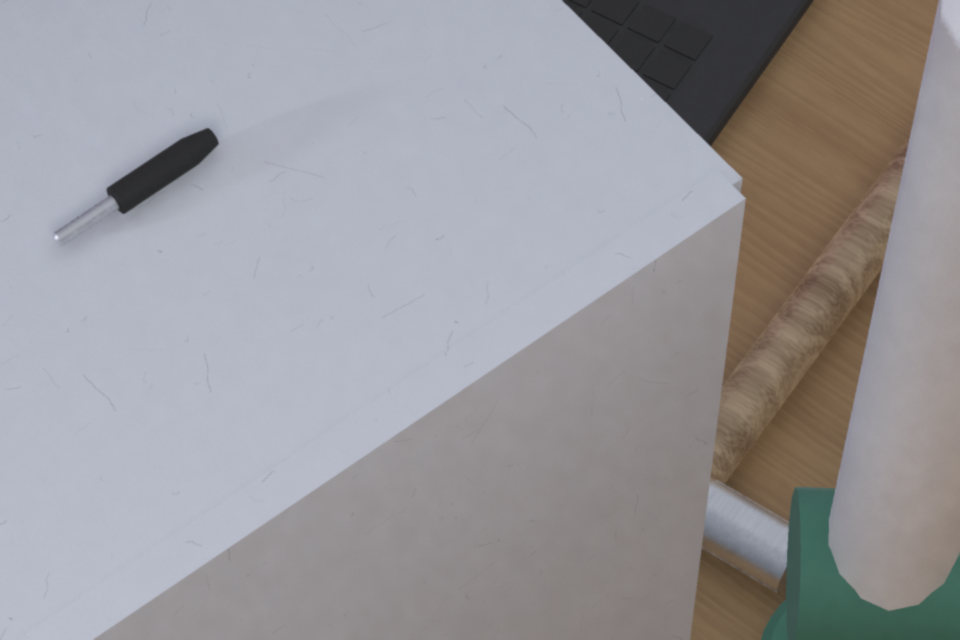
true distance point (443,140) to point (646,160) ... 5.0 cm
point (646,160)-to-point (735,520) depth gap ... 43.0 cm
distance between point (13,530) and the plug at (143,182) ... 9.5 cm
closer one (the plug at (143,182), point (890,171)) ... the plug at (143,182)
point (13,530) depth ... 64.2 cm
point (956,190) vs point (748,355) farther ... point (748,355)
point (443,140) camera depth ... 69.9 cm
